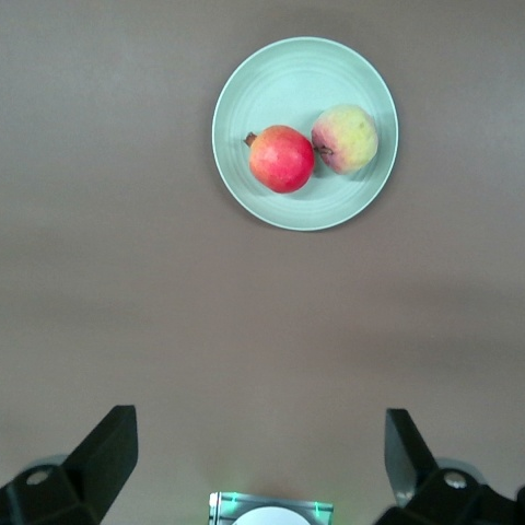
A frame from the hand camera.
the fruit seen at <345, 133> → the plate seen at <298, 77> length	112 mm.
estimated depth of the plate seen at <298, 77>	516 mm.
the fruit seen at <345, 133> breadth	71 mm.
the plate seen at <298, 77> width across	225 mm.
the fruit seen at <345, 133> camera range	465 mm.
